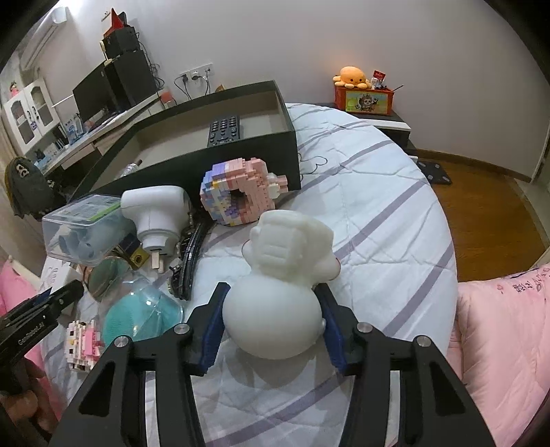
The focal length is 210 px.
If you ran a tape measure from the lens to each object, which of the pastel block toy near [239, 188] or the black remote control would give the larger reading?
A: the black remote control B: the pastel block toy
A: the black remote control
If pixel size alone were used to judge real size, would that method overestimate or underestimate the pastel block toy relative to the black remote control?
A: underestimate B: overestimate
B: overestimate
